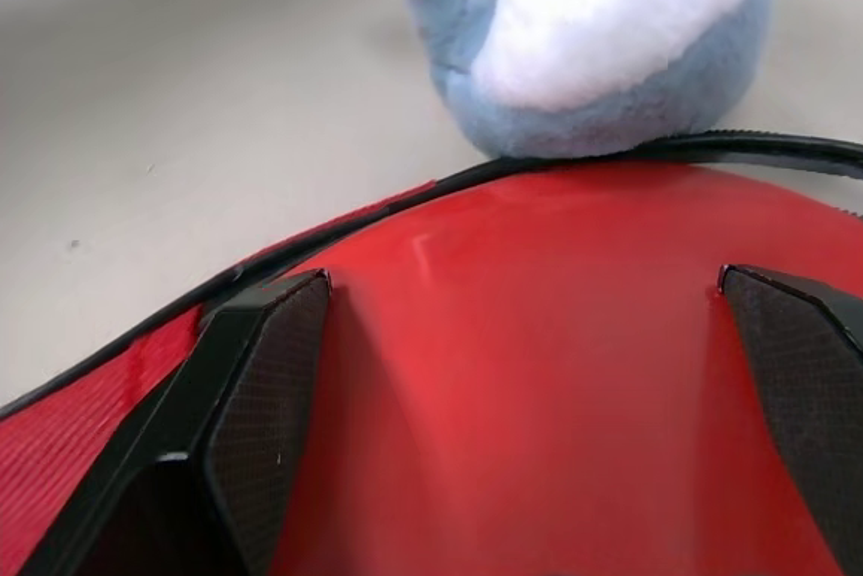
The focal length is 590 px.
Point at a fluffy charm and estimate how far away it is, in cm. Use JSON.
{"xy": [614, 38], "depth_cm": 10.1}
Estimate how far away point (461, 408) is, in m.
0.092
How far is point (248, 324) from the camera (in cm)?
7.4
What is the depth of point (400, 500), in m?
0.085
